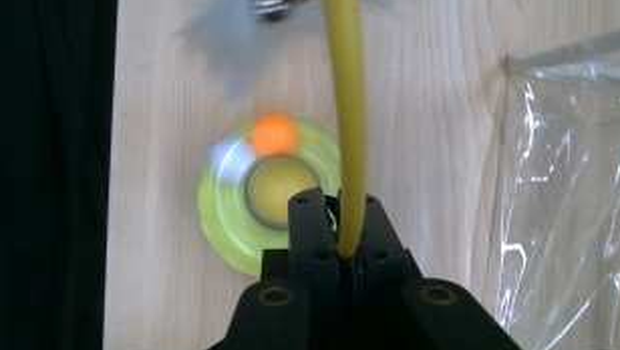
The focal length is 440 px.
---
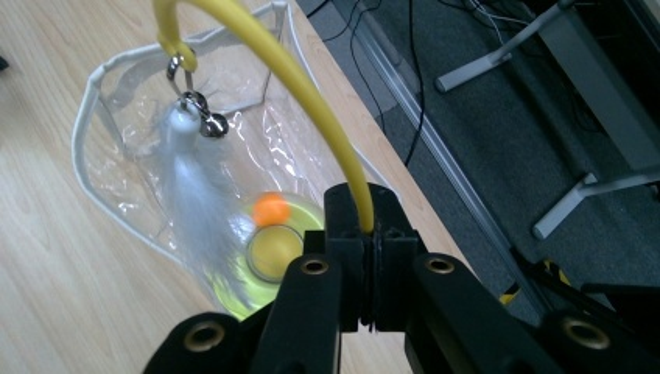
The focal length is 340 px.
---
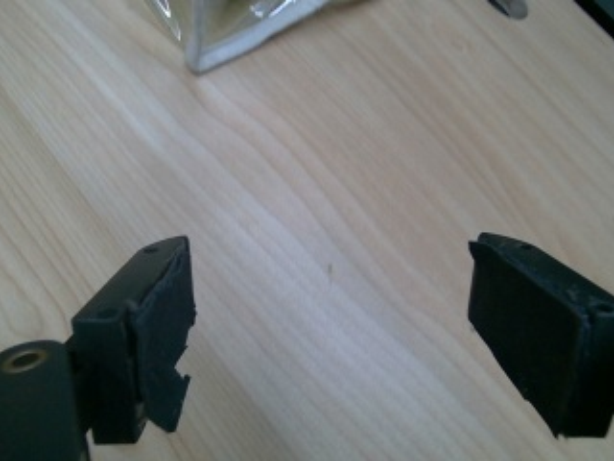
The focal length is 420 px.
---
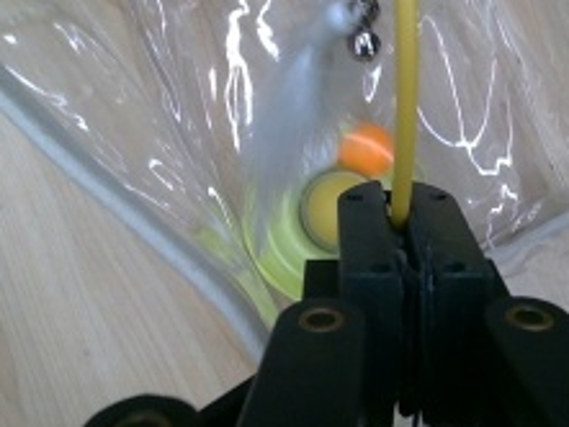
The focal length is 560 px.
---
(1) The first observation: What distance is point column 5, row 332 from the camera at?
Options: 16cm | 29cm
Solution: 29cm
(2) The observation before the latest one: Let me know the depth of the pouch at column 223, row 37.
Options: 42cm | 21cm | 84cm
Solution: 21cm
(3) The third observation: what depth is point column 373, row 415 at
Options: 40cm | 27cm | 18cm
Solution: 18cm
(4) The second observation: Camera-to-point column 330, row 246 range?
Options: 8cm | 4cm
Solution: 8cm
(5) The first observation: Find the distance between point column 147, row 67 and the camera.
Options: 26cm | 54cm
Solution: 26cm
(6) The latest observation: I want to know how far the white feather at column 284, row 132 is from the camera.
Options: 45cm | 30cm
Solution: 30cm
